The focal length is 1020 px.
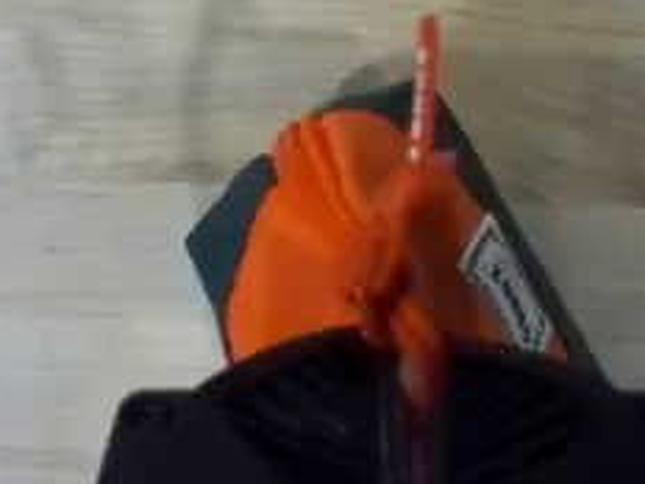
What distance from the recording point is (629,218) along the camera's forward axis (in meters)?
0.314

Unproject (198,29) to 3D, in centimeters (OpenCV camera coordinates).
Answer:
(-3.7, -6.4, 31.1)

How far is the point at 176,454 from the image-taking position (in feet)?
0.513

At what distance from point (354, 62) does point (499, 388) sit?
0.163 m

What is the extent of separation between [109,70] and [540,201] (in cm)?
13.8

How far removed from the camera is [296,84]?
1.025 feet

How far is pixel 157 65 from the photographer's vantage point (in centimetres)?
31.4

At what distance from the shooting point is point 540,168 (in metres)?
0.313

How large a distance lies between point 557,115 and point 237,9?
0.334ft

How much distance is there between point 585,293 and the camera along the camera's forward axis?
1.052 ft

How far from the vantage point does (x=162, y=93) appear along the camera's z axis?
316mm

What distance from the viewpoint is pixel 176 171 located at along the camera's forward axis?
321 millimetres

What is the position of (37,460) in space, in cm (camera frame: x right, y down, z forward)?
(-9.4, 7.3, 34.6)

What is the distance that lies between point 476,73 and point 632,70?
47mm

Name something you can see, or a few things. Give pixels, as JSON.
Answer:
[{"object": "pouch", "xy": [368, 243]}]
